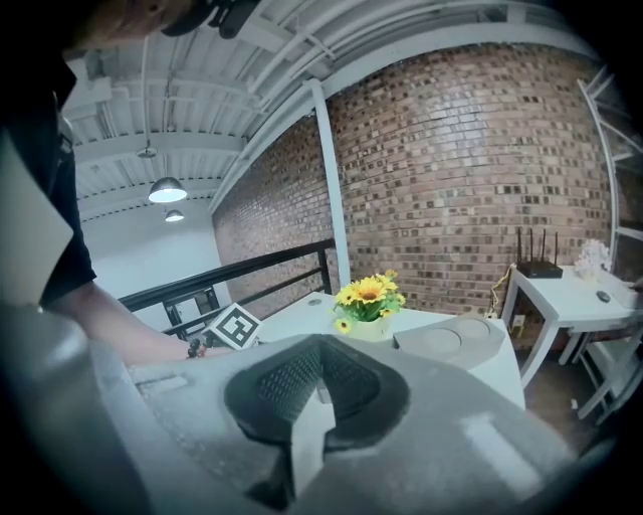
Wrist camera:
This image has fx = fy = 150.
What distance separates point 191,175 from the camera? Tell me briefly.
Approximately 2.68 m.
Please compare point 351,221 and point 308,240 and say which is nearer to the camera. Answer in a sentence.
It looks like point 351,221 is nearer.
how much deeper in the frame is point 289,277 than point 436,225
Tell me briefly.
By about 1.22 m.
Q: distance between point 269,179 and point 351,221? Tell me briefly.
Roughly 1.37 m in a straight line.
What distance is point 269,179 from the camera at? Tell me briefly.
1.88 m or so.
Could you work out the distance between point 436,225 and point 191,175? Tell me briefly.
roughly 4.62 m
